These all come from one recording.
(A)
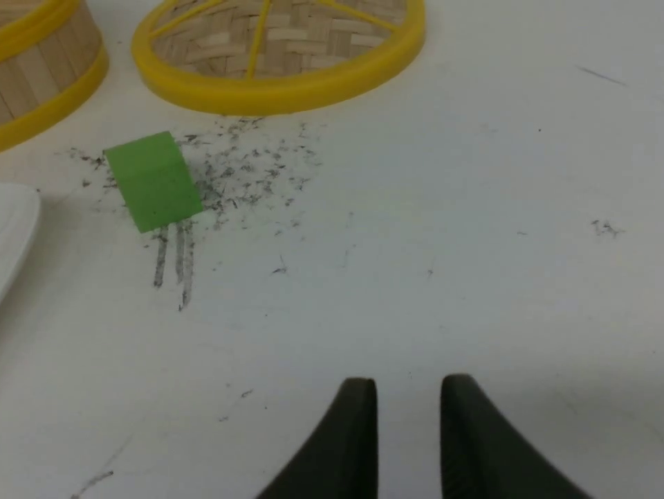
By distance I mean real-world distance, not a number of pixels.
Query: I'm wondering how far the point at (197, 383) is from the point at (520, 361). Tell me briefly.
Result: Close to 13.3 centimeters.
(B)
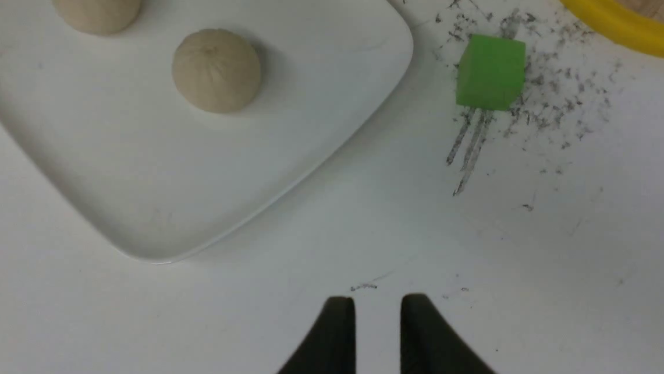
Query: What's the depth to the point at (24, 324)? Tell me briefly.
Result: 30.7 centimeters from the camera.
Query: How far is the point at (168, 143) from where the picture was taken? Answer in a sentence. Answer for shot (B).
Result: It's 34.0 centimeters away.
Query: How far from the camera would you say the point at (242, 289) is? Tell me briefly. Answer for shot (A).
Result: Approximately 30.0 centimeters.
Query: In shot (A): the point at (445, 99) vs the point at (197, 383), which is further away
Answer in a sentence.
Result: The point at (445, 99), it's more distant.
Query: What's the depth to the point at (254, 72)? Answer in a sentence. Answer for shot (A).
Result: I'd say 41.9 centimeters.
